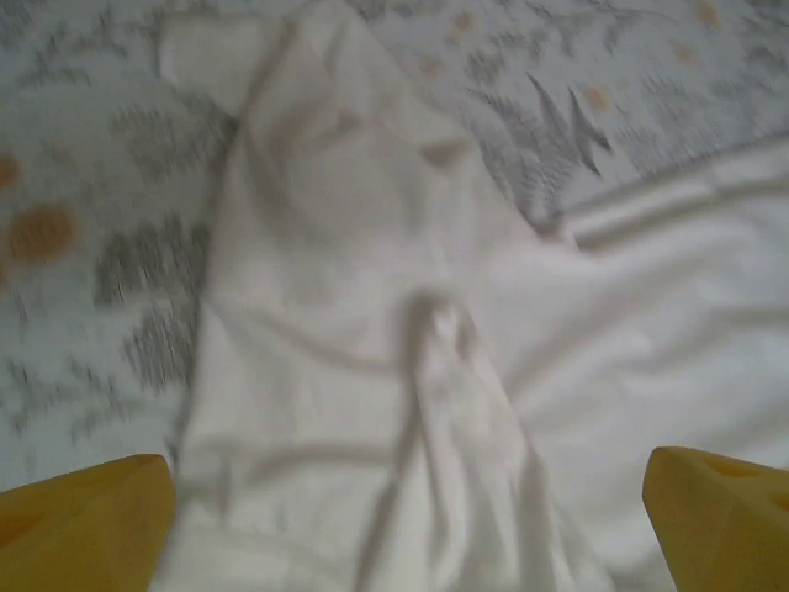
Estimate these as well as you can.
The white cloth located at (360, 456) lies roughly 0.149 metres from the fingertips.
